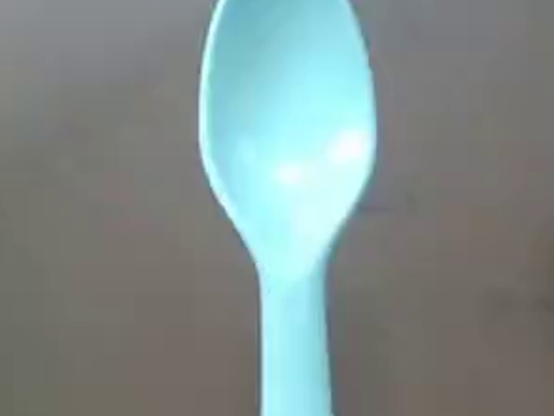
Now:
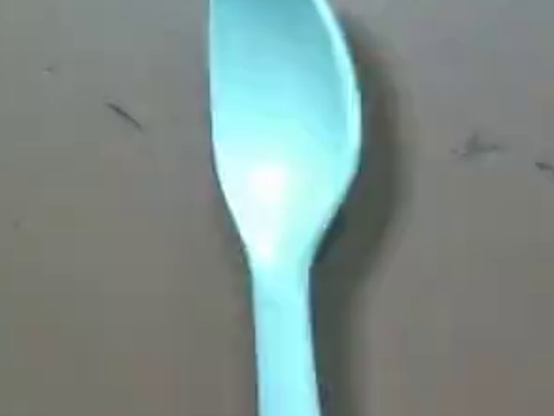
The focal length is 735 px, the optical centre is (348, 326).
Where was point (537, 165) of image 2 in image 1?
[531, 301]
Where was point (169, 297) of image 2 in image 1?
out of view
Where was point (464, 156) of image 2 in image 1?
[489, 305]
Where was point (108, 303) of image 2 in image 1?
out of view
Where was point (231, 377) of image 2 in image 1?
out of view
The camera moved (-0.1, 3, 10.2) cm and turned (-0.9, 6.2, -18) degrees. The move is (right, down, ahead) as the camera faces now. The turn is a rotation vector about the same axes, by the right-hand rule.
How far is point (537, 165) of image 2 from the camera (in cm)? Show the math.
In image 1: (531, 301)
Lens distortion: small
Corrected for the turn = (531, 301) rotated by (0.9, -6.2, 18) degrees = (450, 335)
Disparity in y = 335 - 165 = 170 px
Pixels from centre = 335 - 326 = 9 px
Depth = (focal length × move down - pixels from centre × move ahead) / disparity = (735 × 3 - 9 × 10.2) / 170 = (2205 - 91.8) / 170 = 2113.2 / 170 = 12.4 cm
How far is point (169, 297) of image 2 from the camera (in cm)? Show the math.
In image 1: out of view, so can't triangulate
Depth ≈ 15.7 cm
